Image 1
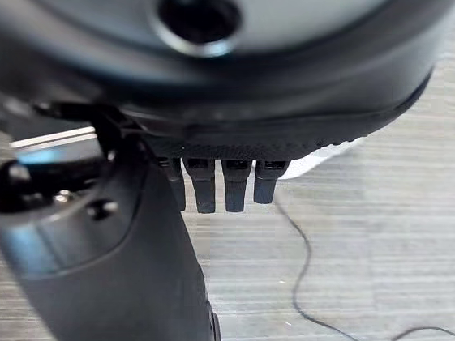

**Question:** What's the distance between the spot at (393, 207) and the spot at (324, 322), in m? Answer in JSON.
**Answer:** {"value_m": 0.362}

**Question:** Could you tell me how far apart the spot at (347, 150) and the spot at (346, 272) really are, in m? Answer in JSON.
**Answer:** {"value_m": 0.336}

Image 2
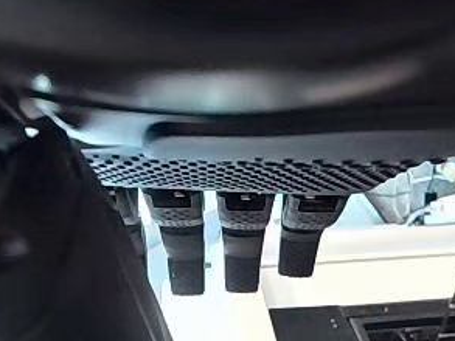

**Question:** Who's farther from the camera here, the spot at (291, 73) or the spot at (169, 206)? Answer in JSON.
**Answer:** {"value": "spot at (169, 206)"}

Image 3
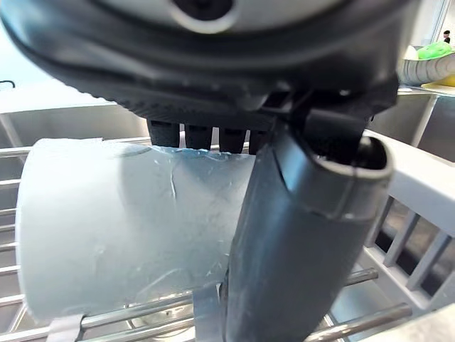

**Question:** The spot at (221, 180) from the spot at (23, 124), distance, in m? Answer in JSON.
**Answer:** {"value_m": 0.381}

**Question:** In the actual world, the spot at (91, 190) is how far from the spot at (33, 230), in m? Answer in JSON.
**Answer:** {"value_m": 0.021}

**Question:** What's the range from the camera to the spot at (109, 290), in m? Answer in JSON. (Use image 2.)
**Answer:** {"value_m": 0.061}

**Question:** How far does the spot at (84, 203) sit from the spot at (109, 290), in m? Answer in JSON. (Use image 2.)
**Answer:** {"value_m": 0.012}

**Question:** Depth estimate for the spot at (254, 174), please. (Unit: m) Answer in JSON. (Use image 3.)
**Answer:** {"value_m": 0.063}

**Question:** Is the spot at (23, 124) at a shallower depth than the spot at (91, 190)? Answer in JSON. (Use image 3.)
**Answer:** {"value": false}

